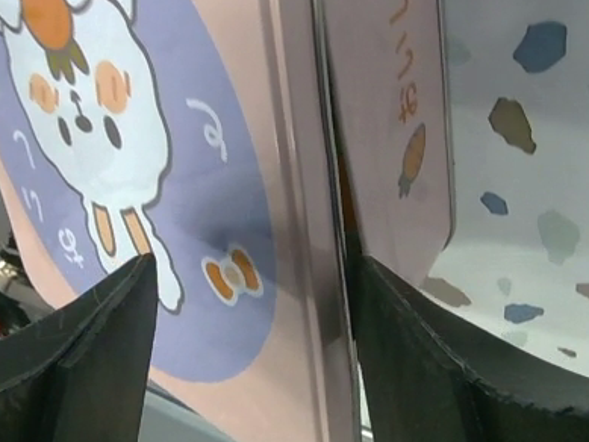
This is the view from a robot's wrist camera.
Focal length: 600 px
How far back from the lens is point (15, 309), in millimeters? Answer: Around 563 mm.
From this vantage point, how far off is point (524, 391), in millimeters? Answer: Around 68 mm.
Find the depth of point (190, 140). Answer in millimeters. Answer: Around 139 mm.
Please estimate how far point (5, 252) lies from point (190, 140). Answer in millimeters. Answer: Around 411 mm.
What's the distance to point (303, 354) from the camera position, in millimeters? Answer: Around 145 mm.
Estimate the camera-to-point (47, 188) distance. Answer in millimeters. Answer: Around 206 mm.
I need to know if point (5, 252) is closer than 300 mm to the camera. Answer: No.
